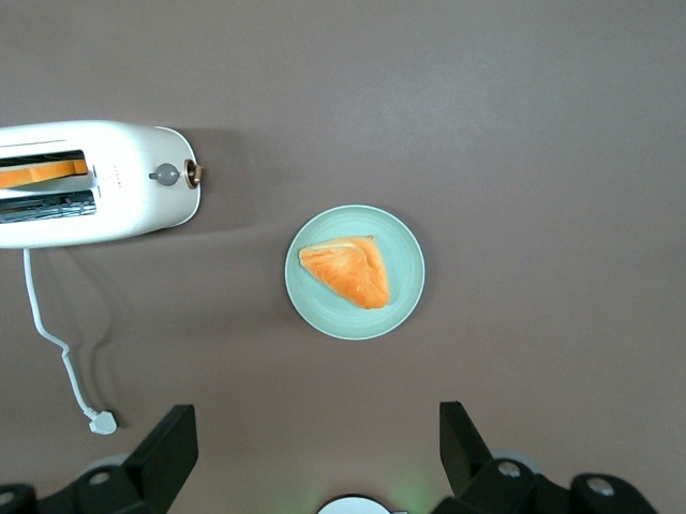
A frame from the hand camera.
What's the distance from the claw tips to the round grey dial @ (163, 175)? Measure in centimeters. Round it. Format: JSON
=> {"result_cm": 38}
